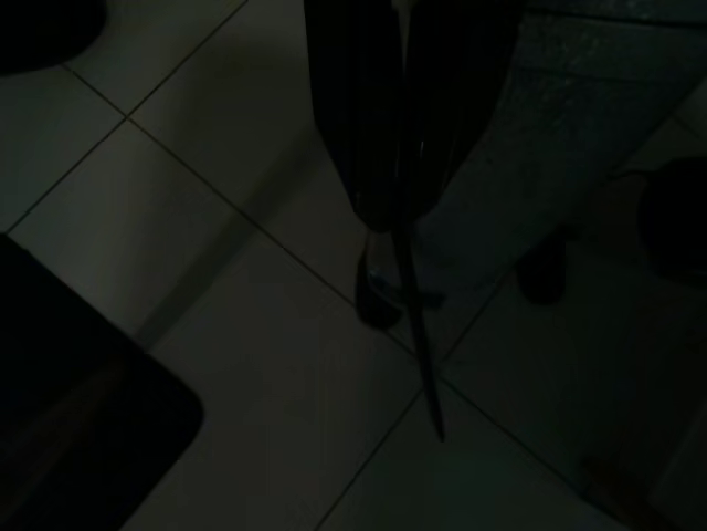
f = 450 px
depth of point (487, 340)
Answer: About 60.3 cm
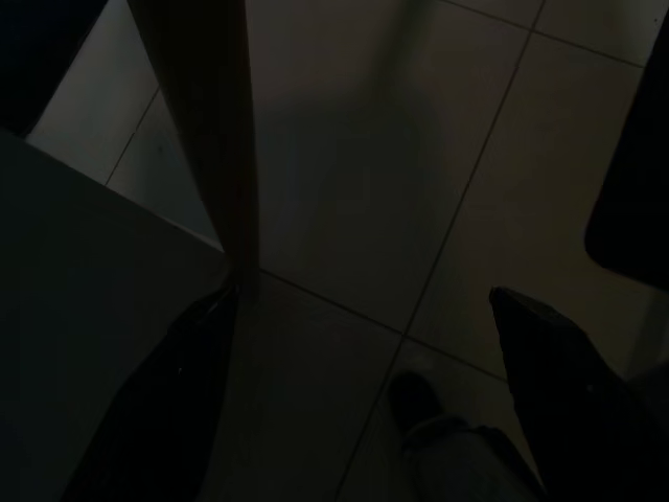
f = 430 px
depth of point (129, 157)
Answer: About 77.8 cm
